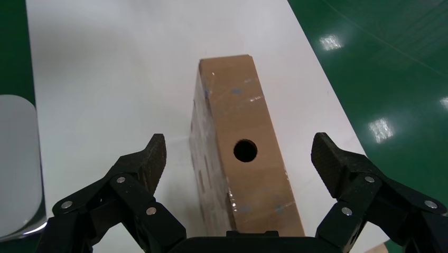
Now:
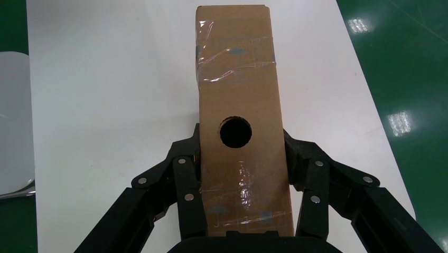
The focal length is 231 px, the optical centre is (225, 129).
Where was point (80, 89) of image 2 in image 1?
[84, 121]
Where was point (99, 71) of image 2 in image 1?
[101, 104]
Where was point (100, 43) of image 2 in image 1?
[101, 79]
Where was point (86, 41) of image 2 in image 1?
[88, 78]
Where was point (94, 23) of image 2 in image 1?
[95, 62]
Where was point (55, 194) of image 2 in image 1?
hidden
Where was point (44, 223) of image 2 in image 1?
out of view
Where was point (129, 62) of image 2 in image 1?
[129, 95]
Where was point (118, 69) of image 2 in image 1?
[119, 102]
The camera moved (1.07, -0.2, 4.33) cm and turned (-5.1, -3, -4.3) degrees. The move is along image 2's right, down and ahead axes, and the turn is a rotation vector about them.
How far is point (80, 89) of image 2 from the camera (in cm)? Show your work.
In image 1: (84, 121)
Lens distortion: small
With the camera's turn undone = (84, 121) rotated by (5.1, 3, 4.3) degrees = (101, 91)
Disparity in x = 101 - 80 = 21 px
Pixels from centre = 101 - 225 = -124 px
Depth = (focal length · move right - pixels from centre · move ahead) / disparity = (231 · 1.07 - (-124) · 4.33) / 21 = (247.17 - (-536.92)) / 21 = 784.09 / 21 = 37.3 cm
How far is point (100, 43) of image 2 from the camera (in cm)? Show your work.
In image 1: (101, 79)
Lens distortion: small
With the camera's turn undone = (101, 79) rotated by (5.1, 3, 4.3) degrees = (118, 50)
Disparity in x = 118 - 100 = 18 px
Pixels from centre = 118 - 225 = -107 px
Depth = (focal length · move right - pixels from centre · move ahead) / disparity = (231 · 1.07 - (-107) · 4.33) / 18 = (247.17 - (-463.31)) / 18 = 710.48 / 18 = 39.5 cm
